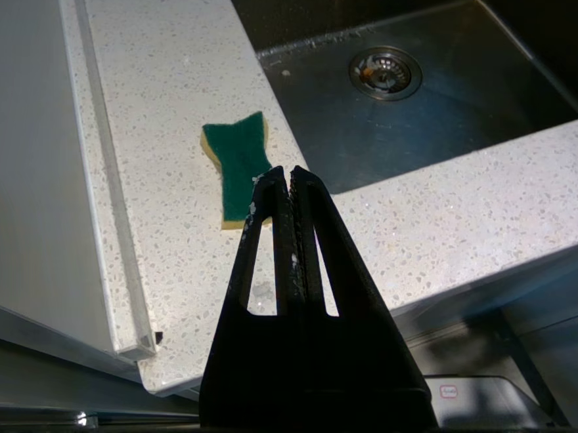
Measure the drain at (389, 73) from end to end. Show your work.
Actual size ≈ 9.4 cm
Opposite edges: (349, 73), (422, 73)
Size in the image = 422 − 349 = 73 px
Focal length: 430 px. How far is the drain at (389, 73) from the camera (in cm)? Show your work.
Depth = focal length × actual size / size in the image = 430 × 9.4 / 73 = 55.4 cm
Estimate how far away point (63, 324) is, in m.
0.20
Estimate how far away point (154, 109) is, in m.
0.40
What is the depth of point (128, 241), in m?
0.32
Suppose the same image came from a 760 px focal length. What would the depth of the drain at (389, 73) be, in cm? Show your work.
Depth = focal length × actual size / size in the image = 760 × 9.4 / 73 = 97.9 cm
